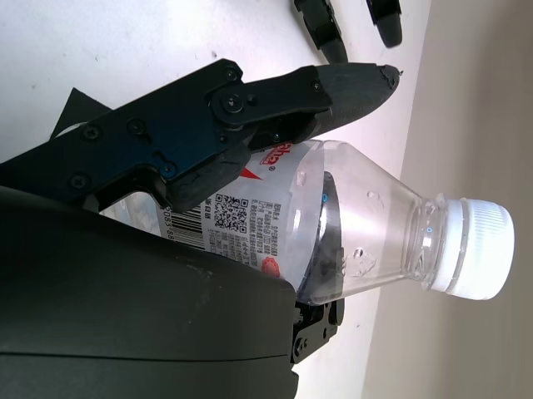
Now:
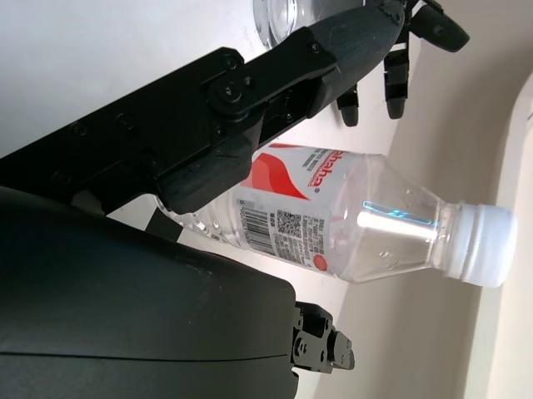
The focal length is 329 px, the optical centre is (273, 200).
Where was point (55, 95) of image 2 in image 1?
out of view
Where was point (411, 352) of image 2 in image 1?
[468, 324]
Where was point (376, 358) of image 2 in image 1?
[426, 335]
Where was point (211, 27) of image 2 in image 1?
out of view
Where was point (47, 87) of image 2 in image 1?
out of view
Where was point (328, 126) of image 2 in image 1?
hidden
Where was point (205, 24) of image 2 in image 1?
out of view
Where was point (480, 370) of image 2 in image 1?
out of view
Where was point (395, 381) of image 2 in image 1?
[453, 359]
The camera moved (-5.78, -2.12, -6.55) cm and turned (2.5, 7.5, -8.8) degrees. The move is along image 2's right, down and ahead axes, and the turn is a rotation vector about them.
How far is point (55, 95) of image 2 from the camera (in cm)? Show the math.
Same point in image 1: out of view, so can't triangulate
Depth by eye ≈ 14.5 cm
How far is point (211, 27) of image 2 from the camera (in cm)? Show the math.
Same point in image 1: out of view, so can't triangulate
Depth by eye ≈ 21.8 cm
